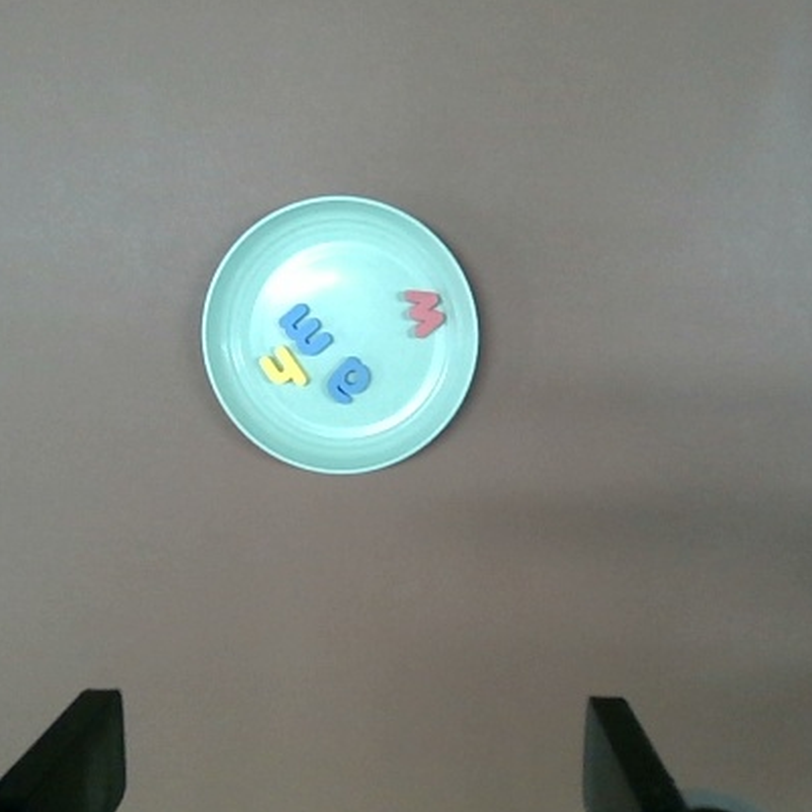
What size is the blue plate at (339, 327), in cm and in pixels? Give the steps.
Actual size ~ 19.9 cm
Opposite edges: (340, 197), (340, 472)
Size in pixels = 472 - 197 = 275 px
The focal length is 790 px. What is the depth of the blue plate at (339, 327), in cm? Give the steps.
Distance = focal length * actual size / size in pixels = 790 * 19.9 / 275 = 57.2 cm
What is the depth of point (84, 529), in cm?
61.6
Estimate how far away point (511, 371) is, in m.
0.595
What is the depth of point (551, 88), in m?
0.559
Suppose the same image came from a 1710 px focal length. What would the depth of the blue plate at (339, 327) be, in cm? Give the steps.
Distance = focal length * actual size / size in pixels = 1710 * 19.9 / 275 = 123.7 cm
